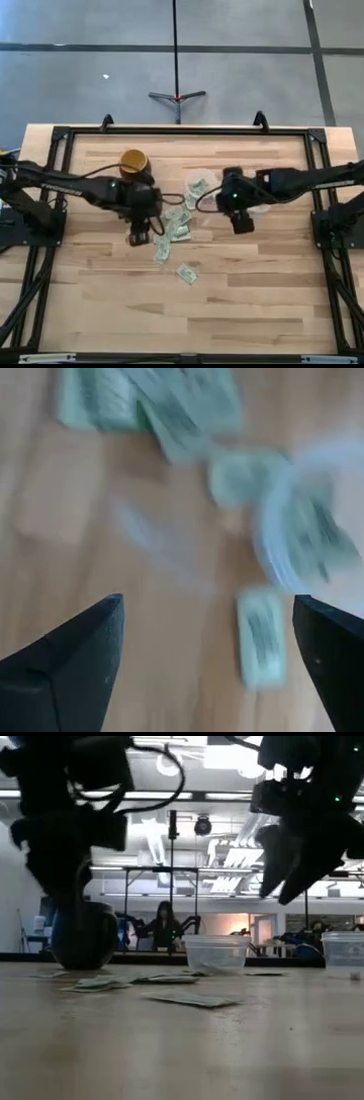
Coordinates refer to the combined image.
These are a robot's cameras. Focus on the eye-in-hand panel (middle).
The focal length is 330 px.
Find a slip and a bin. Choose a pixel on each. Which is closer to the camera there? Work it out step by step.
Slip: at (264, 636), depth ~ 22.1 cm
Bin: at (342, 529), depth ~ 24.8 cm
Depths: 22.1 < 24.8
Answer: slip
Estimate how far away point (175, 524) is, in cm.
21.3
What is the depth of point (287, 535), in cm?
23.2
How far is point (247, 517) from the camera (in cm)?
22.7
